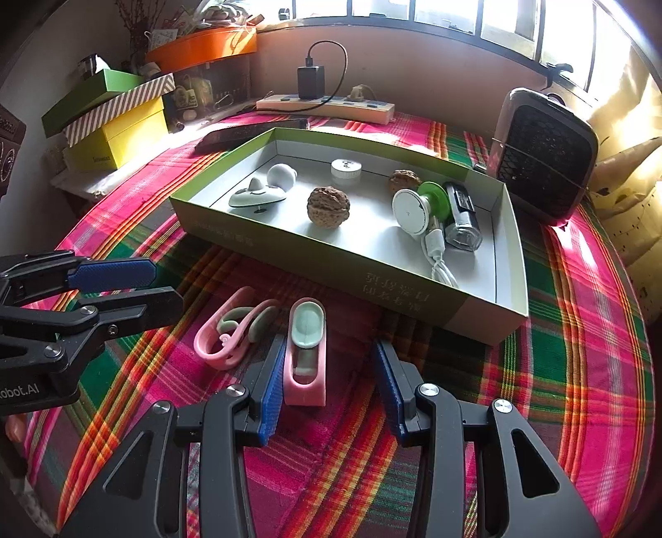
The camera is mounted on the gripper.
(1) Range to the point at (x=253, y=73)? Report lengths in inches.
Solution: 19.1 in
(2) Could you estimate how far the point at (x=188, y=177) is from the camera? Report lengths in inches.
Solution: 9.8 in
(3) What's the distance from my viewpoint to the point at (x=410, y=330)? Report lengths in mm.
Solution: 134 mm
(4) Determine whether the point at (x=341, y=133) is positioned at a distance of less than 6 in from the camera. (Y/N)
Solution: N
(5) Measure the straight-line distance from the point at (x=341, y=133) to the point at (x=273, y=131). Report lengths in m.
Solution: 0.116 m
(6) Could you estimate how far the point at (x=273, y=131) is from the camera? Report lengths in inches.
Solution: 9.3 in
